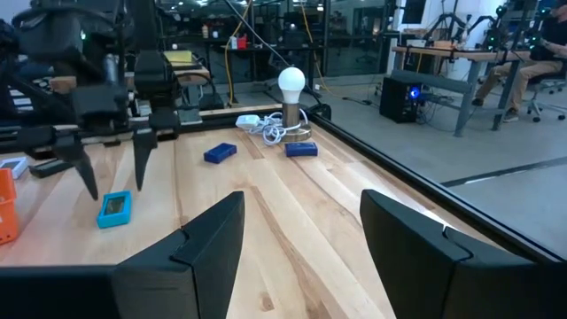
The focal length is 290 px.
In camera coordinates, point (505, 51) has a depth of 279.5 cm.
Between point (120, 33) and point (115, 75), the distance is 6.8 cm.
The distance of point (467, 21) from point (207, 196) is about 367.4 cm.
The distance between the lens and point (120, 33) is 40.8 cm.
Of point (207, 196) and point (89, 86), the one farther from the camera is point (207, 196).
Point (467, 21) appears at a camera distance of 305.5 cm.
